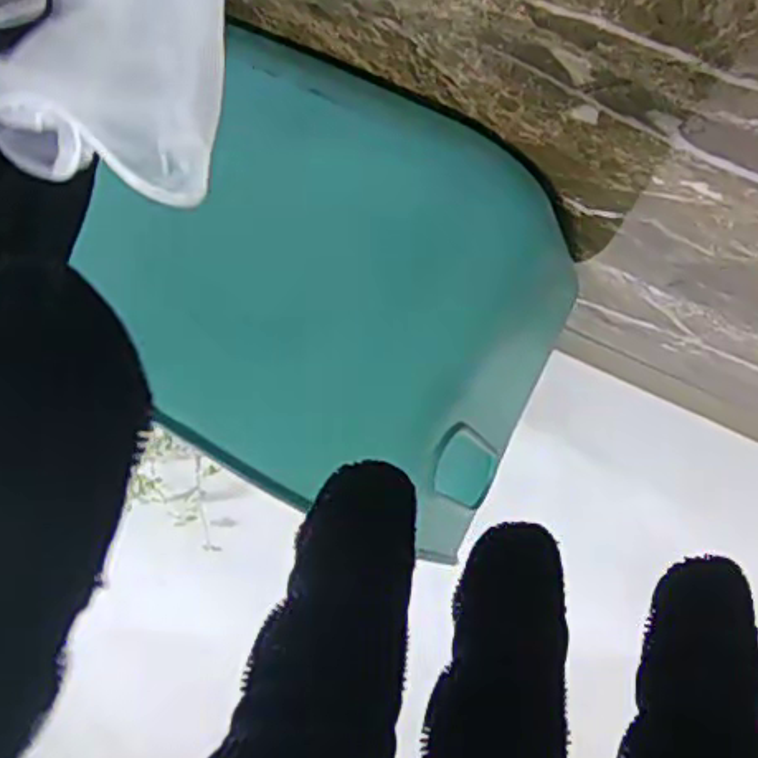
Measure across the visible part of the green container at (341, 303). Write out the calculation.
Actual size ≈ 14.6 cm
Edges: (233, 469), (403, 98)
Size in pixels = √((403 - 233)² + (469 - 98)²) = 408 px
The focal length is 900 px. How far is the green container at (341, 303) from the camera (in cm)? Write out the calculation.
Distance from the camera = focal length × actual size / size in pixels = 900 × 14.6 / 408 = 32.2 cm
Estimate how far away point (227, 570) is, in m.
0.686
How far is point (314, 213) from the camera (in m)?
0.324
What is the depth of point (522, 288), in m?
0.348
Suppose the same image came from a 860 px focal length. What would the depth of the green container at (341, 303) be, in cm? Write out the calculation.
Distance from the camera = focal length × actual size / size in pixels = 860 × 14.6 / 408 = 30.8 cm
